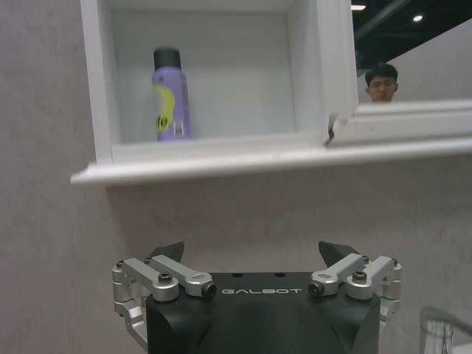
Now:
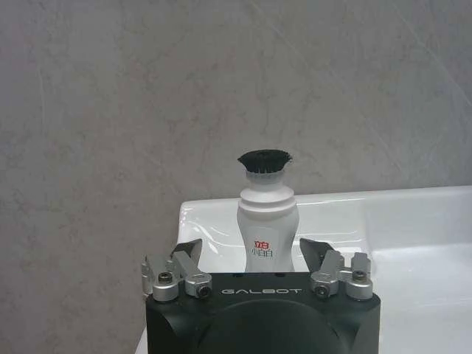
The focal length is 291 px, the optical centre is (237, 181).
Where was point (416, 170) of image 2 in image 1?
out of view
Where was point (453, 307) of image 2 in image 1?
out of view
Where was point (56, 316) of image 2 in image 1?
out of view
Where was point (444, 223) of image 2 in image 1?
out of view
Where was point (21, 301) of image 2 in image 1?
out of view
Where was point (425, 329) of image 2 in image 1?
out of view
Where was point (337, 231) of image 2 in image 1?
out of view
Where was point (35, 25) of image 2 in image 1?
[65, 299]
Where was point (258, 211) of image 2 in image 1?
out of view
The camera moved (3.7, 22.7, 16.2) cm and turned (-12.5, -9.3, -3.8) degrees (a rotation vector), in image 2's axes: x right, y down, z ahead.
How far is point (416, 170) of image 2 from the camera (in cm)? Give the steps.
In image 1: out of view, so can't triangulate
Depth by eye ≈ 36.1 cm
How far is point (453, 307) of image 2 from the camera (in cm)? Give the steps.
In image 1: out of view, so can't triangulate
Depth by eye ≈ 26.8 cm
